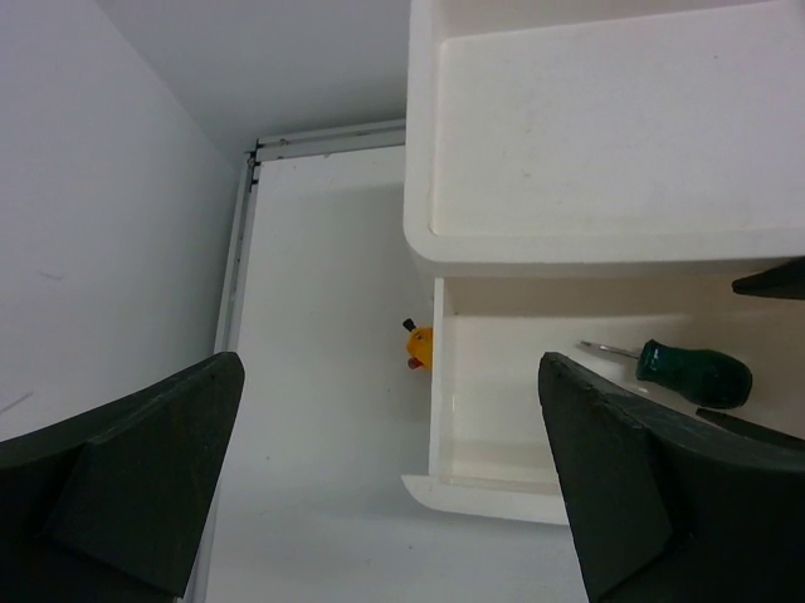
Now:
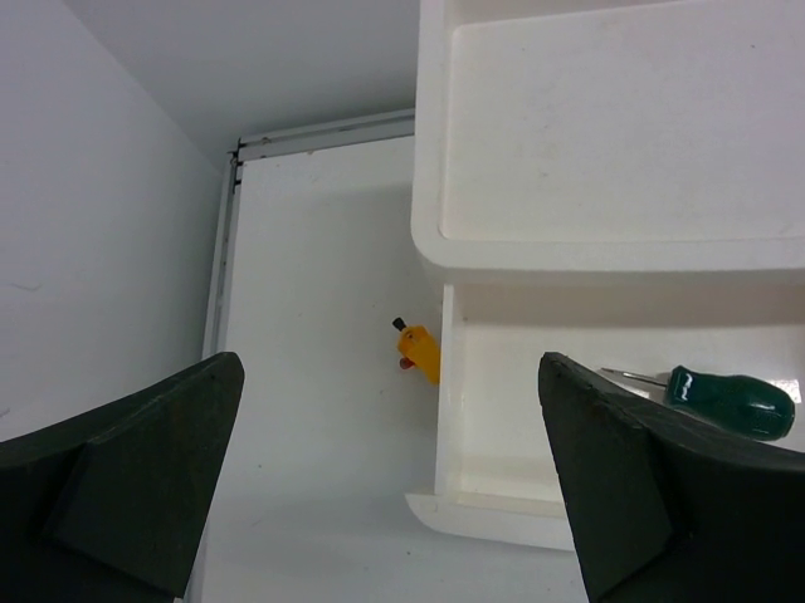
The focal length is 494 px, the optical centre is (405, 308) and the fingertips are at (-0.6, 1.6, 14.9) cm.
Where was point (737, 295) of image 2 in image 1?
[707, 279]
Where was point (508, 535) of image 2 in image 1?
[499, 511]
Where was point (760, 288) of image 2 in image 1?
[729, 274]
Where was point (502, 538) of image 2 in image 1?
[493, 513]
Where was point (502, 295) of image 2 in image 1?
[492, 289]
